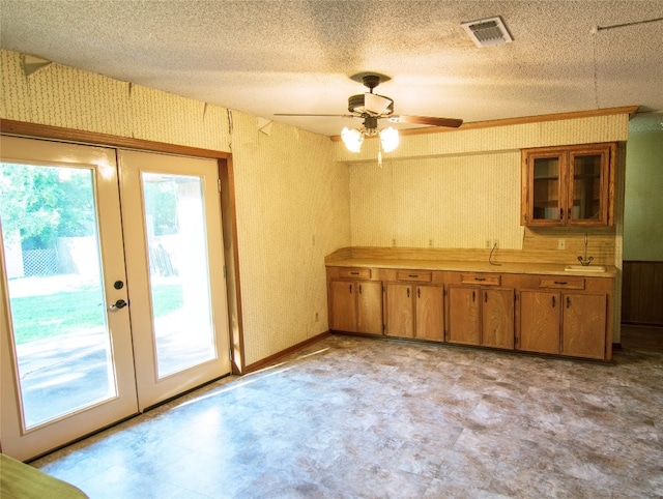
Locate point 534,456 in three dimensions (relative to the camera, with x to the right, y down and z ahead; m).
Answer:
(1.25, 1.28, 2.66)

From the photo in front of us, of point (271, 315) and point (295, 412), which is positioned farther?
point (271, 315)

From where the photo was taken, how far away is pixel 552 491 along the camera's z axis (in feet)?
7.62

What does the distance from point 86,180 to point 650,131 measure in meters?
6.37

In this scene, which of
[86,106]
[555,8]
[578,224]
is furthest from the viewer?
[578,224]

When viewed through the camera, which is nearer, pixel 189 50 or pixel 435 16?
pixel 435 16

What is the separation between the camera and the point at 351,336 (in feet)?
17.7

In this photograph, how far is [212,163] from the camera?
12.9 feet

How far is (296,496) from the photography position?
234 cm

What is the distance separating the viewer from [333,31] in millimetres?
2215

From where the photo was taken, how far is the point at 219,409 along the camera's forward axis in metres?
3.43

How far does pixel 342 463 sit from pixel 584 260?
11.7ft

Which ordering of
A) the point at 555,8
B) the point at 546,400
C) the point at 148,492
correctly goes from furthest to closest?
the point at 546,400 → the point at 148,492 → the point at 555,8

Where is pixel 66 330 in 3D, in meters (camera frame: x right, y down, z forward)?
(-1.79, 0.55, 2.90)

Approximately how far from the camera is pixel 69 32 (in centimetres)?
220

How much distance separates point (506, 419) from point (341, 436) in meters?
1.21

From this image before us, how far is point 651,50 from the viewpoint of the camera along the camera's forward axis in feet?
8.37

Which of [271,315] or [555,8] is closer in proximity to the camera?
[555,8]

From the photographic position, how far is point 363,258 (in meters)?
5.85

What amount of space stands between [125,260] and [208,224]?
2.82ft

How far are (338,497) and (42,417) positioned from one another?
1.97 m

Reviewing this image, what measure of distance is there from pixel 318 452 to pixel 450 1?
264cm

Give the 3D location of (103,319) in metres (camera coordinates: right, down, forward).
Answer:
(-1.66, 0.51, 3.11)
